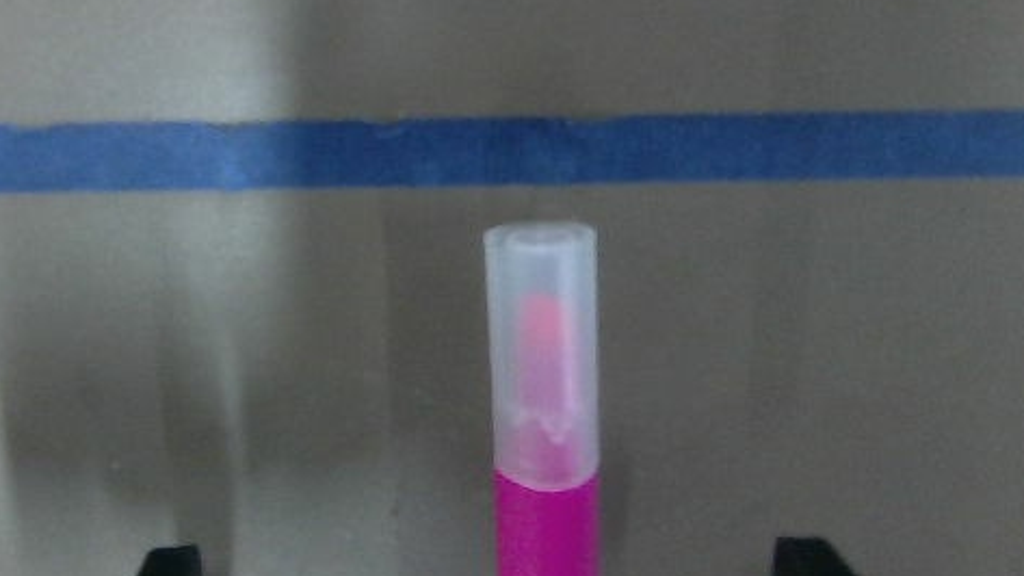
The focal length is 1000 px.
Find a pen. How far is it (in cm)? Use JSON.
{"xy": [540, 263], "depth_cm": 14.1}
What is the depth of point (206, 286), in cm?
14.8
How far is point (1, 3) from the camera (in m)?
0.139
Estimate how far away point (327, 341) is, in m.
0.151
